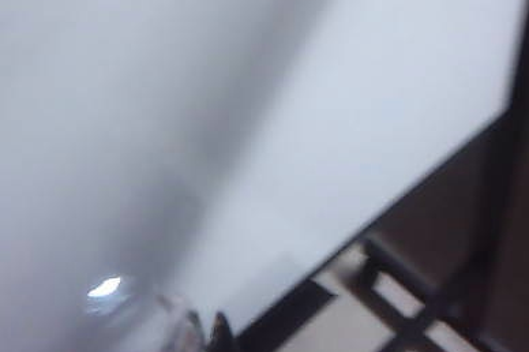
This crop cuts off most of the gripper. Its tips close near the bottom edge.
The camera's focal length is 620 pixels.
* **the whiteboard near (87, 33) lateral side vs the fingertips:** left
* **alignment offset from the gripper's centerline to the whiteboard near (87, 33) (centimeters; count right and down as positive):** (-8.2, 4.9)
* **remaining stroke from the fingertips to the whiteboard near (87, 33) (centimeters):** 22.5
